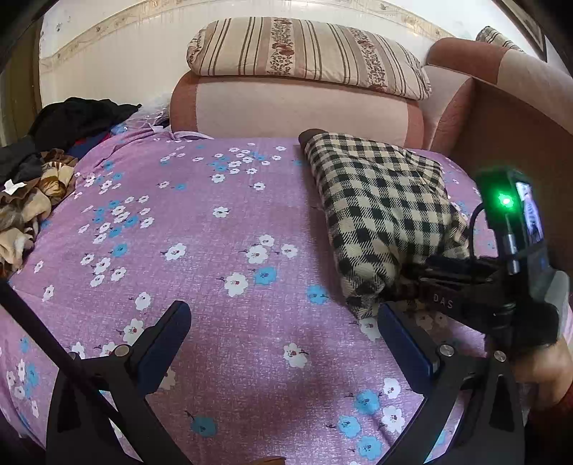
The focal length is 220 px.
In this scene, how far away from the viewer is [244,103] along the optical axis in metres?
0.49

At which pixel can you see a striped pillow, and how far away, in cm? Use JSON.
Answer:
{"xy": [304, 53], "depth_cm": 42.8}

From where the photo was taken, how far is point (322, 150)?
32.6cm

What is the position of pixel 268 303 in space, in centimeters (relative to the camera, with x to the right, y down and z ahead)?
(-1.5, 5.8, 19.4)

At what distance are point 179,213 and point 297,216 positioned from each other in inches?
6.39

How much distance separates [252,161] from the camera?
0.40 m

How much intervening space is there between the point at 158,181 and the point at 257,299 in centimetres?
29.4

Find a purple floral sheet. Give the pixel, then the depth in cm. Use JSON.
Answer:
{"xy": [222, 250], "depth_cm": 23.7}

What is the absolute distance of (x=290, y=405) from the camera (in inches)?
4.99

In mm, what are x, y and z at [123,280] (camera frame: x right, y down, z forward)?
(-176, 45, 190)

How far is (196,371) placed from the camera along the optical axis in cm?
14.0

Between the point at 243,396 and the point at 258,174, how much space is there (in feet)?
1.07

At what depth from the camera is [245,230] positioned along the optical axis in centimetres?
26.4

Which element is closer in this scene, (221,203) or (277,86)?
(221,203)

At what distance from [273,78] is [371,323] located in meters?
0.59

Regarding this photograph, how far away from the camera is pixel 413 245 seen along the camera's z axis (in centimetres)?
20.0

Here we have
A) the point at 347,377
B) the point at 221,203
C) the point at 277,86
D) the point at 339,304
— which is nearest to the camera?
the point at 347,377

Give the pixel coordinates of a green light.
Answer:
(505, 201)

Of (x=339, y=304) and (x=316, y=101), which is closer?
(x=339, y=304)

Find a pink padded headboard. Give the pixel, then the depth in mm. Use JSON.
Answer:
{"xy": [286, 107], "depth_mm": 509}

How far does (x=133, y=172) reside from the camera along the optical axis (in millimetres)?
362
